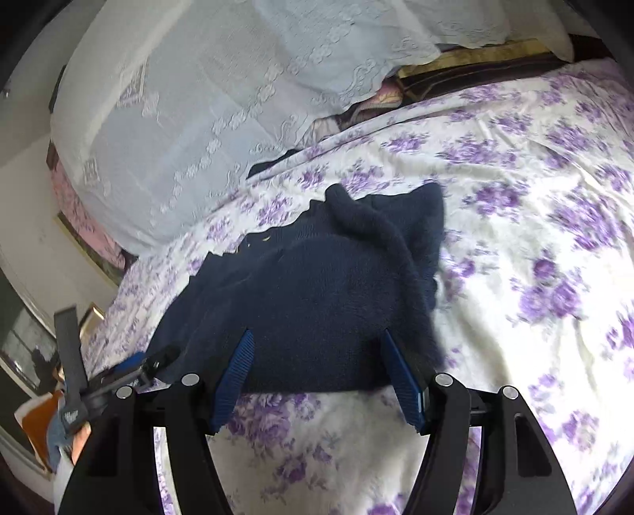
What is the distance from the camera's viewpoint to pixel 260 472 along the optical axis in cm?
10.5

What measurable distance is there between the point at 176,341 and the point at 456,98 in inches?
19.12

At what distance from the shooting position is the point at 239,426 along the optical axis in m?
0.137

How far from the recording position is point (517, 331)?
0.295 ft

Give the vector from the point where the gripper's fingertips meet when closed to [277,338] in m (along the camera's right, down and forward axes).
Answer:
(-0.029, 0.010, 0.030)

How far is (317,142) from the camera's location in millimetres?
524

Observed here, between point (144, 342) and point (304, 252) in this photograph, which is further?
point (144, 342)

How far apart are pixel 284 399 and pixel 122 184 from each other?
0.995 meters

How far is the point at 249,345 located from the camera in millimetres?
111

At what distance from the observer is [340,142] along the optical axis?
14.44 inches

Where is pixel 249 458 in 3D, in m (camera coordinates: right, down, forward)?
(-0.044, 0.119, 0.115)

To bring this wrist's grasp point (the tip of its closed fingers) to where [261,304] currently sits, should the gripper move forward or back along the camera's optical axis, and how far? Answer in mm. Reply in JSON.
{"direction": "forward", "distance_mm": 60}

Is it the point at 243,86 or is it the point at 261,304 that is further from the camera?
the point at 243,86

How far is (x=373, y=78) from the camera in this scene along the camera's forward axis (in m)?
0.377

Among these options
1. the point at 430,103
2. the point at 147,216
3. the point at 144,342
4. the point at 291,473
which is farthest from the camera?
the point at 147,216

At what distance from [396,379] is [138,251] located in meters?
1.270

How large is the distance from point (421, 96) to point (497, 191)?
1.243 feet

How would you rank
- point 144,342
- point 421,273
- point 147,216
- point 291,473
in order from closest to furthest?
point 291,473 < point 421,273 < point 144,342 < point 147,216

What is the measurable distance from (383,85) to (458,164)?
1.130ft

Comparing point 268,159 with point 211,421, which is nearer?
point 211,421

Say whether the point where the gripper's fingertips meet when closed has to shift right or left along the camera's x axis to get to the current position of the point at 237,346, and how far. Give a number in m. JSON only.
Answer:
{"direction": "left", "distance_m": 0.036}

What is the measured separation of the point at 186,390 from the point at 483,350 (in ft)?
0.428

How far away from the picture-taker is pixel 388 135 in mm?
296

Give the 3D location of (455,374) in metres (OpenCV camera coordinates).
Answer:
(0.067, 0.051, 0.098)

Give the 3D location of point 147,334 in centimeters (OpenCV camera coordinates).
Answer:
(-29.3, 11.1, 33.2)

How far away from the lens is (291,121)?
498mm

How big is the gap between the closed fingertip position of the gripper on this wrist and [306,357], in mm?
22
